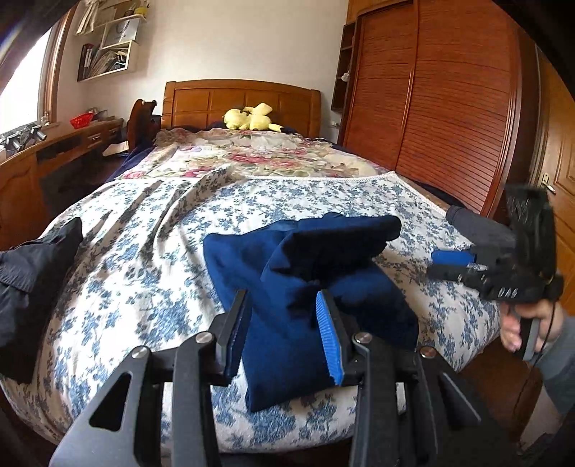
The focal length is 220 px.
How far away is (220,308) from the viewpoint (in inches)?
11.20

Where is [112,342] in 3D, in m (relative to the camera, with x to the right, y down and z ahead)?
(-0.210, 0.126, 0.184)

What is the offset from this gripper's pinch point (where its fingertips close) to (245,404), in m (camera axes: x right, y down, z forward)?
(-0.038, 0.123, 0.035)

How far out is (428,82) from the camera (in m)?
0.815

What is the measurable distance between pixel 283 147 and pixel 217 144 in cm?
46.1

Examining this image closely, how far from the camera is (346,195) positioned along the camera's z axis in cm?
75.8

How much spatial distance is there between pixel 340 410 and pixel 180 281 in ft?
0.940

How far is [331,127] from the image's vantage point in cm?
210.2

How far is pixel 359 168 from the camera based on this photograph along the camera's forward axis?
1055 millimetres

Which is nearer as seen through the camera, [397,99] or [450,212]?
[450,212]

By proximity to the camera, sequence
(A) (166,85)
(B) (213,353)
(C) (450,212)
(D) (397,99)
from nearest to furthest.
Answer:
(B) (213,353) < (C) (450,212) < (D) (397,99) < (A) (166,85)

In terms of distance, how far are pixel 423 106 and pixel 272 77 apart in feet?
4.597

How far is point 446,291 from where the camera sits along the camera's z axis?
0.338 m

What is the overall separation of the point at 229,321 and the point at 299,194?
0.649m

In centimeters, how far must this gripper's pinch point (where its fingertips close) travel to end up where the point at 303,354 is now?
9.3

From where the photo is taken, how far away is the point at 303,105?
1824 mm

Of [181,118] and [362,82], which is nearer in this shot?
[362,82]

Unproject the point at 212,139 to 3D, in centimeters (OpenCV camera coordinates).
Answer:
(-51.8, -70.0, 139.1)

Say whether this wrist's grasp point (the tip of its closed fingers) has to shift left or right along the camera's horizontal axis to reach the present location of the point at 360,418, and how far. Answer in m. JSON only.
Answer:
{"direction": "right", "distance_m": 0.021}

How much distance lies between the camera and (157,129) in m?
1.338

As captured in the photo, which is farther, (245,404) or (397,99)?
(397,99)

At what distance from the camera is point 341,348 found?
7.2cm

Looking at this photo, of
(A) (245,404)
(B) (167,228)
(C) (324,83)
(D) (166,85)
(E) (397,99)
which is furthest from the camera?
(C) (324,83)

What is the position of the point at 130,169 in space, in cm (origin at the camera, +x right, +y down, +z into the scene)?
(-71.3, -32.1, 79.8)

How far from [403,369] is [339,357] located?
25 mm

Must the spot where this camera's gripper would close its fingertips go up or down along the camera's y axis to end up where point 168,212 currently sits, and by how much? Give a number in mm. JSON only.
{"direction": "up", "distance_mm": 98}

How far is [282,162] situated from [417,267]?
33.44 inches
